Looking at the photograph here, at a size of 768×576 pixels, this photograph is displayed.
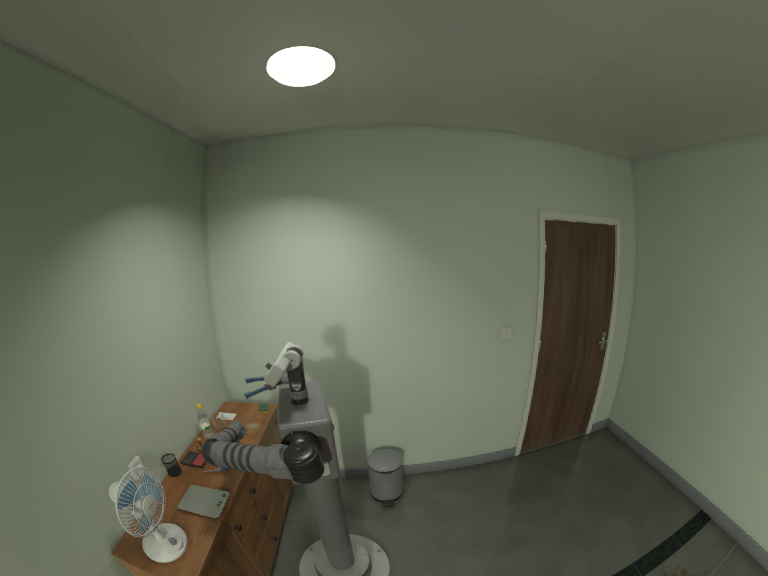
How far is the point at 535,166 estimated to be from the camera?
1783mm

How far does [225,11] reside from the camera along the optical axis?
51.4cm

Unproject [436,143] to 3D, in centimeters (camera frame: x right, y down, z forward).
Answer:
(33.8, -93.0, 172.7)

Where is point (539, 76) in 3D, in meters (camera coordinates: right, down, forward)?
(0.694, -0.944, 0.951)

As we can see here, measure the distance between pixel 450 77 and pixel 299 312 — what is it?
1.59 meters

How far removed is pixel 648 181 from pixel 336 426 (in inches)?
127.05

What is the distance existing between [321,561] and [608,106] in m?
2.98

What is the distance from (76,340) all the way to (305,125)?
1651 mm

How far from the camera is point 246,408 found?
173.5cm

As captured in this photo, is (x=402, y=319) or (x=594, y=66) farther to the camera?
(x=402, y=319)

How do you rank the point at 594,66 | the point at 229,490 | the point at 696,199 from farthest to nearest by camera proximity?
1. the point at 696,199
2. the point at 229,490
3. the point at 594,66

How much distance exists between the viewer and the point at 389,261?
5.995 ft

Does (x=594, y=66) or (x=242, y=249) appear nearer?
(x=594, y=66)

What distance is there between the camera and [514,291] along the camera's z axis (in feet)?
6.27

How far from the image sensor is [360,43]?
81.9 cm

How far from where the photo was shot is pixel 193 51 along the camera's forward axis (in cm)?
65.6

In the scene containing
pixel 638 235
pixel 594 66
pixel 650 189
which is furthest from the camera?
pixel 638 235

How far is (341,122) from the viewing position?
5.249 ft

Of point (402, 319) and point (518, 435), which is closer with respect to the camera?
point (402, 319)

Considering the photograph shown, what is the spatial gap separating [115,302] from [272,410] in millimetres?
1201

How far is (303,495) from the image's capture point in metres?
1.83

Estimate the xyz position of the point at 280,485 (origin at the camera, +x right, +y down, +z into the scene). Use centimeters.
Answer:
(-70.9, 135.4, 162.5)

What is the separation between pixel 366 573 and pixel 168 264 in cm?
204.3
